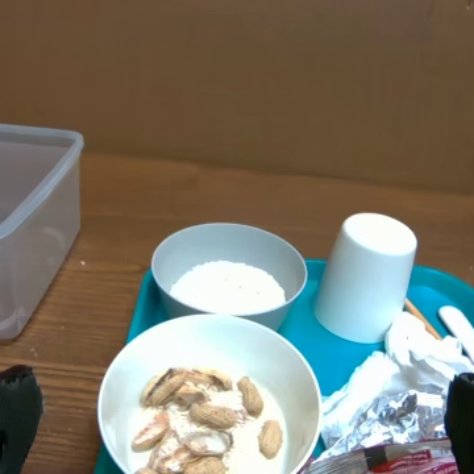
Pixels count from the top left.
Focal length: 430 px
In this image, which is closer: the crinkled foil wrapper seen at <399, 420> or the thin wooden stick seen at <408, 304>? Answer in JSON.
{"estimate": "crinkled foil wrapper"}
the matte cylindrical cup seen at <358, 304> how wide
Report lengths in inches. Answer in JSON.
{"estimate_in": 2.5}
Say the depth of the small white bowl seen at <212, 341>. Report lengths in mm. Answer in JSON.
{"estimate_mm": 283}
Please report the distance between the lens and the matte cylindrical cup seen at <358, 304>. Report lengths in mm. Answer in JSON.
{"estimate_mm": 325}
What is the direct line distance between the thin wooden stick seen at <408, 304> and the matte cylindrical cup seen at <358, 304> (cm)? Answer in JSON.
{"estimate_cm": 6.4}
